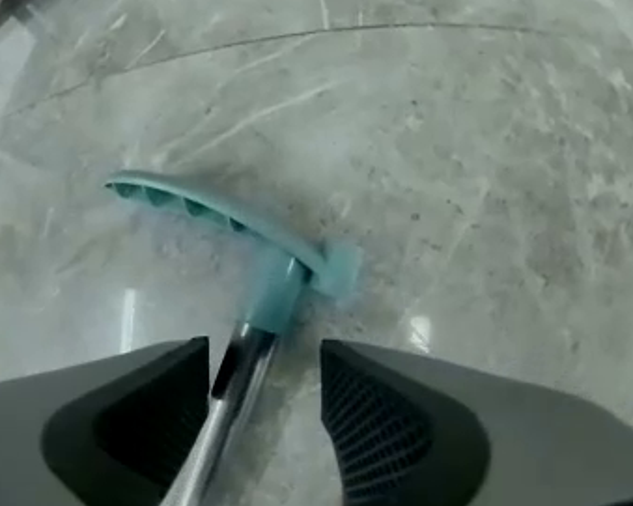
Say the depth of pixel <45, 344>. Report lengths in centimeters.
Somewhere near 13.5 cm.

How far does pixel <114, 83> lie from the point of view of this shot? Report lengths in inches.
Around 5.9 in.

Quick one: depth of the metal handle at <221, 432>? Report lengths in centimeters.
About 10.7 cm.

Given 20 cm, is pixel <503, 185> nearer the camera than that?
yes

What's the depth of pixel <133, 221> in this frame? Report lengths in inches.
The depth is 5.4 in.

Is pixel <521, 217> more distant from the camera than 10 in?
no

